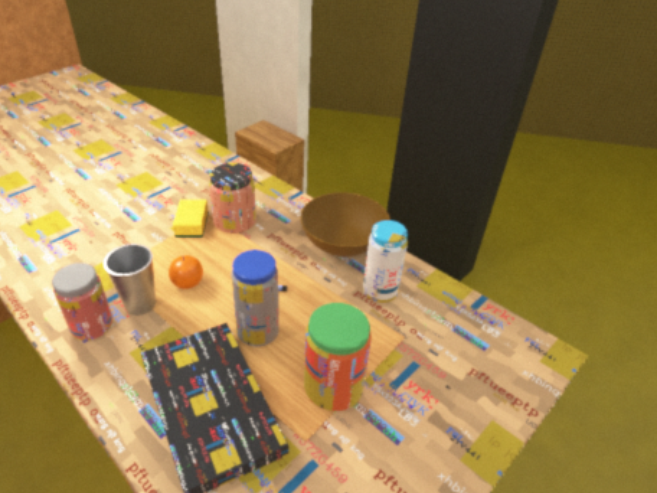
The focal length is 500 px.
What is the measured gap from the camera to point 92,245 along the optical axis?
949 millimetres

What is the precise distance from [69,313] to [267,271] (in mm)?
313

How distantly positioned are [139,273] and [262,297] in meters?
0.21

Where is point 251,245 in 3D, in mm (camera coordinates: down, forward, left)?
(-1, 972, 151)

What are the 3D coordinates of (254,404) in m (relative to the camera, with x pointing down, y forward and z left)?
(0.215, 0.682, 0.102)

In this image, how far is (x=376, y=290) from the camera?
0.86 meters

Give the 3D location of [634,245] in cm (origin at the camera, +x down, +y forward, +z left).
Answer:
(-0.5, 249.2, -141.1)

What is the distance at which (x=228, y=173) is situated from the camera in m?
0.95

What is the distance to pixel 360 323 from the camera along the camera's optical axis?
655 mm

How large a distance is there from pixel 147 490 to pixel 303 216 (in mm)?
537

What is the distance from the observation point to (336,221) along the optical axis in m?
1.03

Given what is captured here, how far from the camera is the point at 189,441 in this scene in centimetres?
63.4

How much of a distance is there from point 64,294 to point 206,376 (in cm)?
24.3

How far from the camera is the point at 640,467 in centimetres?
165.7

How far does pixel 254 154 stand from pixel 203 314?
4.627ft

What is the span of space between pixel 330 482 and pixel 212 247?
19.38 inches

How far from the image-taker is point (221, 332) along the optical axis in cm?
77.2

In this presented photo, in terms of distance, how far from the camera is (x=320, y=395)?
27.19 inches
